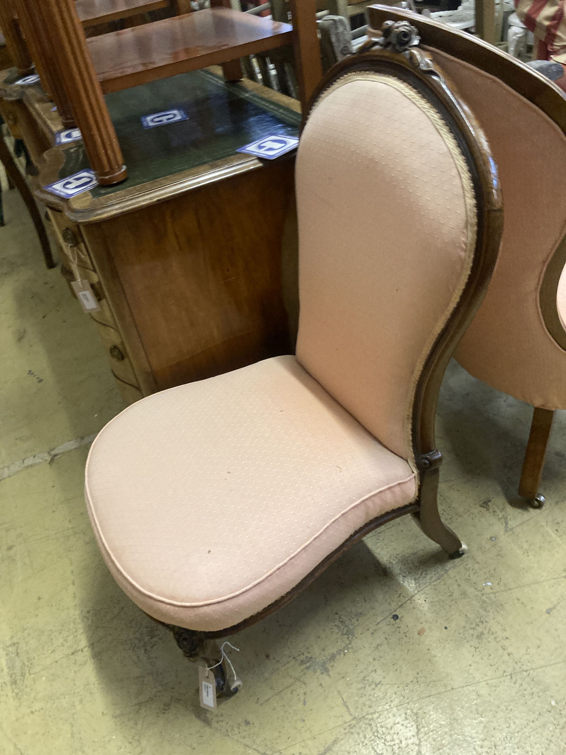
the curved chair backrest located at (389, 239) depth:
97.8cm
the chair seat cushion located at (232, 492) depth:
108.7cm
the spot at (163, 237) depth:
124.7cm
